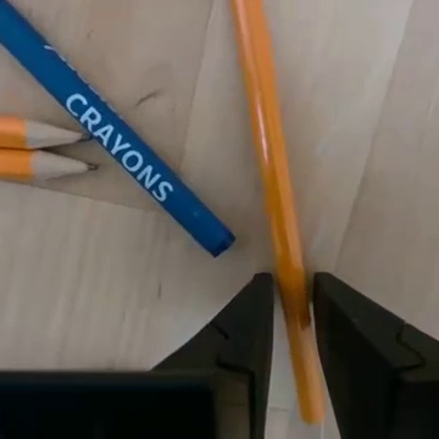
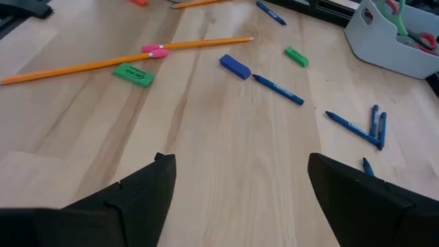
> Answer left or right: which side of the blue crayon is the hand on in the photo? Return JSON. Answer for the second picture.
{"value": "left"}
